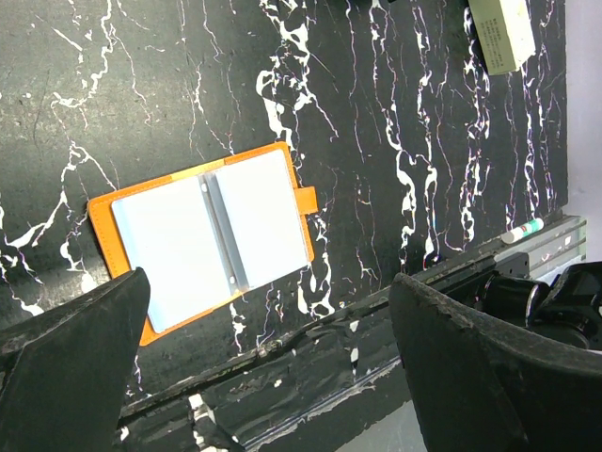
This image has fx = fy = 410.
What distance separates the spot at (515,63) from the camera? Reply in plain English. The scene depth at the spot at (515,63) is 18.5 inches.
Estimate how far from the lens the spot at (273,325) is. Reply in plain English. The estimated depth of the spot at (273,325) from the camera is 13.3 inches.
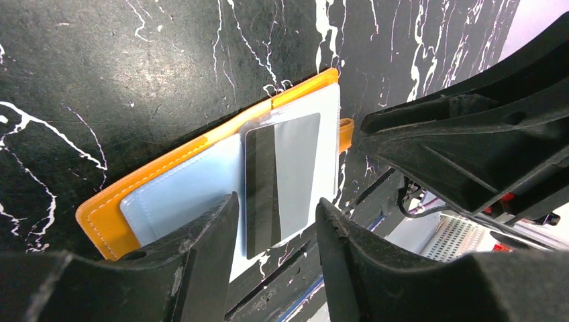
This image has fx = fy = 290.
What distance separates the spot at (309,237) from the camera? Reply in plain English. The scene depth at the spot at (309,237) is 10.0 inches.
Estimate how far from the lens the spot at (117,72) is. Reply in plain English. The estimated depth of the spot at (117,72) from the camera is 3.9 inches.
